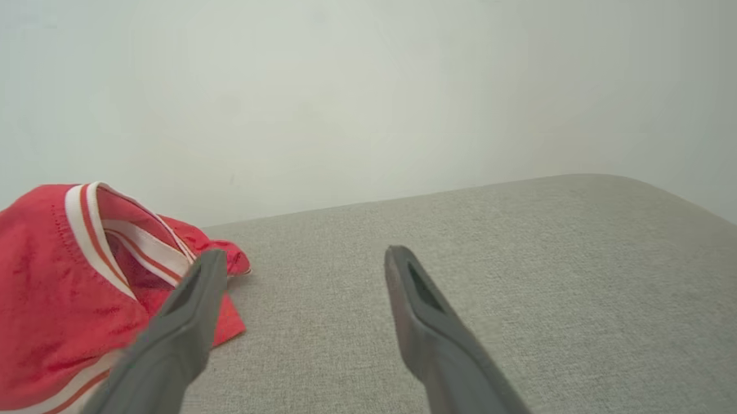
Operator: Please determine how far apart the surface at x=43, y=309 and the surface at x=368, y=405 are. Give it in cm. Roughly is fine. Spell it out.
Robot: Seventeen centimetres
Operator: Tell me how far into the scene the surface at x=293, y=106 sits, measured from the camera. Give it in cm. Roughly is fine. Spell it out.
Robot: Fifty-seven centimetres
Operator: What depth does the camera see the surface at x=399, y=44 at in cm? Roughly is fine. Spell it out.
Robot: Fifty-six centimetres
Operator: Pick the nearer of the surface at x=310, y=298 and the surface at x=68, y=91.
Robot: The surface at x=310, y=298
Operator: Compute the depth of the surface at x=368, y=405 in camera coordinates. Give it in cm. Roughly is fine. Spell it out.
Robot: Twenty centimetres
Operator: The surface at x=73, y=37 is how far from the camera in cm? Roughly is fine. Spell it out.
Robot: Fifty centimetres
